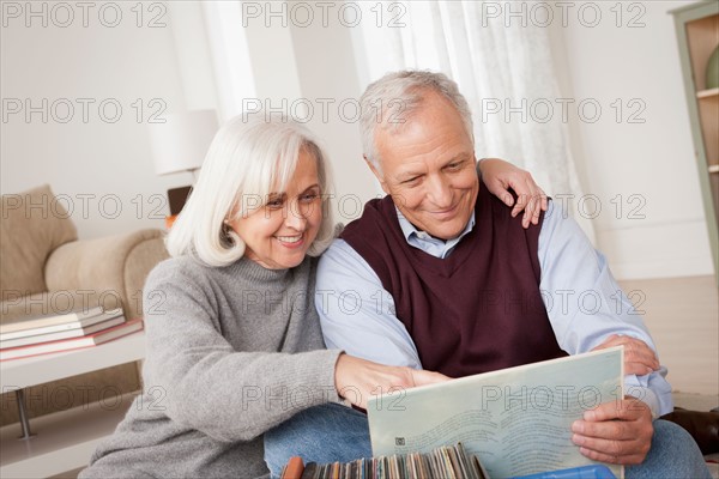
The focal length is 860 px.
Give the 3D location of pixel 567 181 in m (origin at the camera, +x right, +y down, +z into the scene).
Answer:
(1.18, -0.33, 4.84)

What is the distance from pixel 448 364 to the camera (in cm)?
153

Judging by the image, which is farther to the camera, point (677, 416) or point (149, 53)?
point (149, 53)

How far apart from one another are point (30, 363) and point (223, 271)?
41.8 inches

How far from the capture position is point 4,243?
3881mm

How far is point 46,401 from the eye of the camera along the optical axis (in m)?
3.41

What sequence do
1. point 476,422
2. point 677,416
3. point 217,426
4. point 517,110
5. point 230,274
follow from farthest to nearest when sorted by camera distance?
point 517,110, point 677,416, point 230,274, point 217,426, point 476,422

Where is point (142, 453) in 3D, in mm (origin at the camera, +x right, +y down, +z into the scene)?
(-374, 368, 1470)

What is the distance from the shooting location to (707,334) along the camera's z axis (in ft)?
10.6

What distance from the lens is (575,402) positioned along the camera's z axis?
3.44 ft

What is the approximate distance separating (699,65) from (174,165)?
2.62 metres

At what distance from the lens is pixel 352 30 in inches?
181

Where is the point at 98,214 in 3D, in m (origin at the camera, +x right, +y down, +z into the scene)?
(-1.44, -0.14, 4.71)

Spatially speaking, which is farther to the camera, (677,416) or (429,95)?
(677,416)

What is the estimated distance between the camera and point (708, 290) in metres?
4.13

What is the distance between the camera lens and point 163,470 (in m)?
1.46

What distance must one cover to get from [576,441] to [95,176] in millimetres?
4071

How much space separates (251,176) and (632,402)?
0.70 m

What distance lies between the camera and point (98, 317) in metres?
2.49

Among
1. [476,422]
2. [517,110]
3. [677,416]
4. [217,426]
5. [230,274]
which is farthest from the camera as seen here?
[517,110]

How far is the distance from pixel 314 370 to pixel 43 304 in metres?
2.60

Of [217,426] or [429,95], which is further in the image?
[429,95]

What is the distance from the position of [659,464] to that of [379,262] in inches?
24.7
